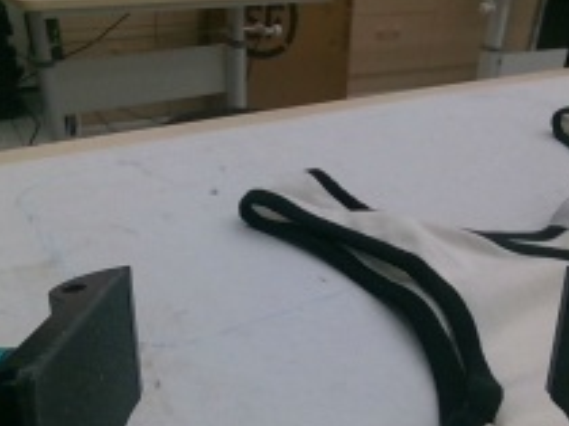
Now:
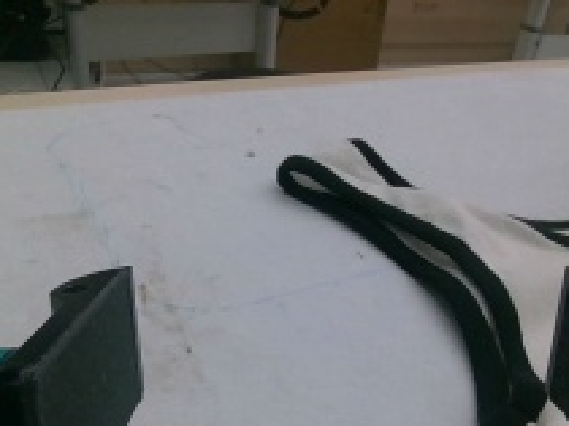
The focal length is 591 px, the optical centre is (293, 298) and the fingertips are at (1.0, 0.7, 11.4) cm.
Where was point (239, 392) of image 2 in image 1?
[208, 420]
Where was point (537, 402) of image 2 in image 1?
[493, 405]
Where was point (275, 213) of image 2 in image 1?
[238, 245]
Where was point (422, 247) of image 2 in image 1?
[380, 266]
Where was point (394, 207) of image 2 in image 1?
[352, 230]
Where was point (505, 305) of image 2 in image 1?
[462, 315]
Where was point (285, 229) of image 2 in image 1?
[249, 260]
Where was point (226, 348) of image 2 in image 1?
[193, 379]
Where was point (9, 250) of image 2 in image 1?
out of view
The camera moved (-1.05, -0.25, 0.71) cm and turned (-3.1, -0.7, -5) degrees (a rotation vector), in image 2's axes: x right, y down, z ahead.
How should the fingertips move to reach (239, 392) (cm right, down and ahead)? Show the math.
Match in image 1: (208, 420)
Lens distortion: small
Corrected for the turn = (208, 420) rotated by (3.1, 0.7, 5) degrees = (207, 379)
Disparity in x = 207 - 239 = -32 px
Pixels from centre = 207 - 293 = -86 px
Depth = (focal length * move right - pixels from centre * move ahead) / disparity = (591 * (-1.05) - (-86) * 0.71) / (-32) = (-620.55 - (-61.06)) / (-32) = -559.49 / (-32) = 17.5 cm
Right of the camera = (x - centre x) * depth / focal length = (239 - 293) * 17.5 / 591 = -1.6 cm
Down from the camera = (y - centre y) * depth / focal length = (392 - 298) * 17.5 / 591 = 2.8 cm
From the fingertips = (right, down, depth) - fingertips = (-1.6, 2.8, 17.5) - (1.0, 0.7, 11.4) = (-2.6, 2.1, 6.1) cm
Between the fingers? no
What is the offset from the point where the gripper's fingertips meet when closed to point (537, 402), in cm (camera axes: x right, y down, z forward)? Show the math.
Match in image 1: (493, 405)
Lens distortion: small
Corrected for the turn = (493, 405) rotated by (3.1, 0.7, 5) degrees = (491, 390)
Disparity in x = 491 - 537 = -46 px
Pixels from centre = 491 - 293 = 198 px
Depth = (focal length * move right - pixels from centre * move ahead) / disparity = (591 * (-1.05) - 198 * 0.71) / (-46) = (-620.55 - 140.58) / (-46) = -761.13 / (-46) = 16.5 cm
Right of the camera = (x - centre x) * depth / focal length = (537 - 293) * 16.5 / 591 = 6.8 cm
Down from the camera = (y - centre y) * depth / focal length = (402 - 298) * 16.5 / 591 = 2.9 cm
From the fingertips = (right, down, depth) - fingertips = (6.8, 2.9, 16.5) - (1.0, 0.7, 11.4) = (5.8, 2.2, 5.1) cm
Between the fingers? no
